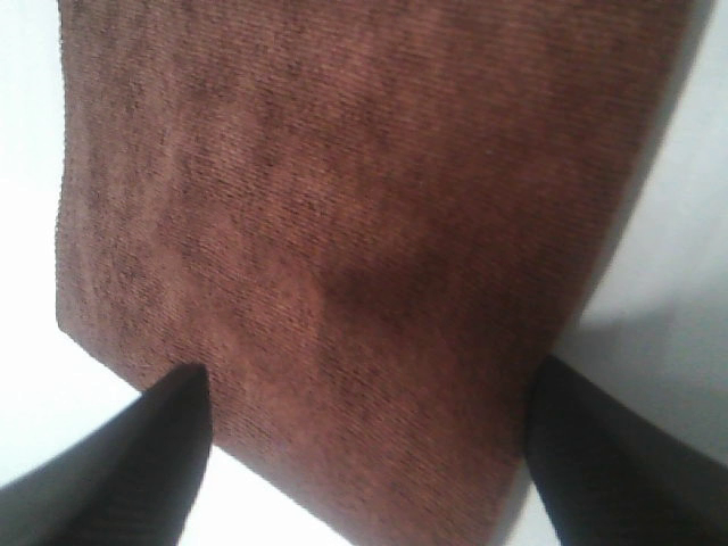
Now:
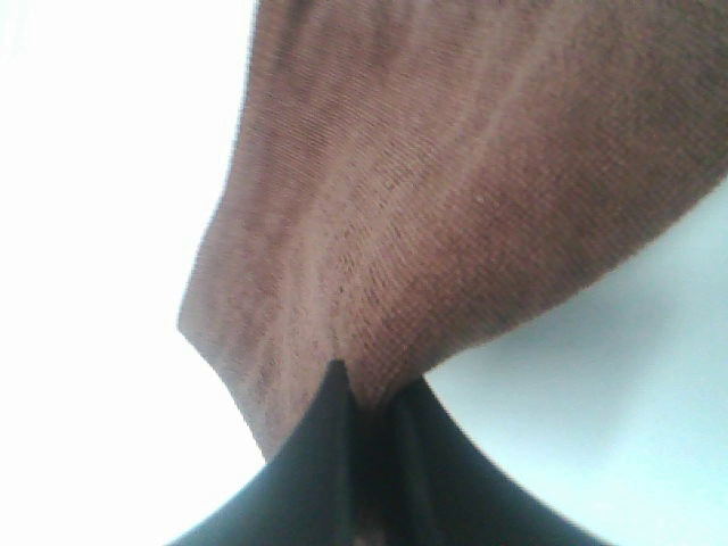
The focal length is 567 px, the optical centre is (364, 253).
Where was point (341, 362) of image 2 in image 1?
moved
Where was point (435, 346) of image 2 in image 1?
moved
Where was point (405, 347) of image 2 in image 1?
moved
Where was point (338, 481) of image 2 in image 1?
on the gripper
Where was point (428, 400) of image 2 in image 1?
on the gripper
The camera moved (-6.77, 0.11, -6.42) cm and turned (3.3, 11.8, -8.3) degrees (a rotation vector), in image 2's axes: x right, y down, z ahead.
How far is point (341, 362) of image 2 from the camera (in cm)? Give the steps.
In image 1: it moved, so can't triangulate
Depth by eye ≈ 11.5 cm
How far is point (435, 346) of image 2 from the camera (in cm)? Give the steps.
In image 1: it moved, so can't triangulate
Depth by eye ≈ 11.2 cm
